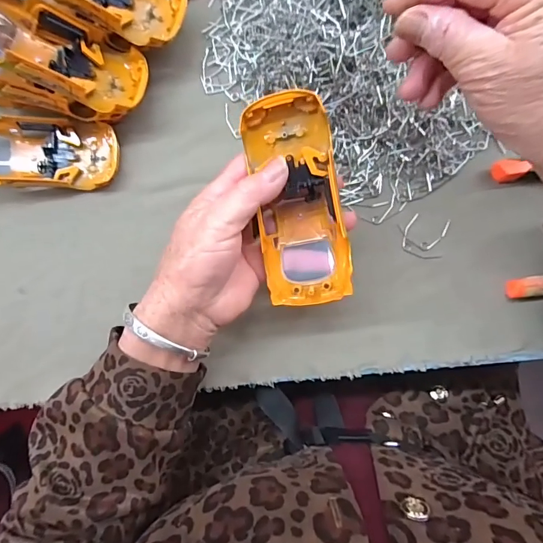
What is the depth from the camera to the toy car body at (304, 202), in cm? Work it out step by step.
Opposite edges: (278, 91), (314, 304)
Real size across the view ≈ 14.0 cm
Size in the image = √((314 − 278)² + (304 − 91)²) = 216 px
Focal length ≈ 410 px
Distance = focal length × real size / size in the image = 410 × 14.0 / 216 = 26.6 cm
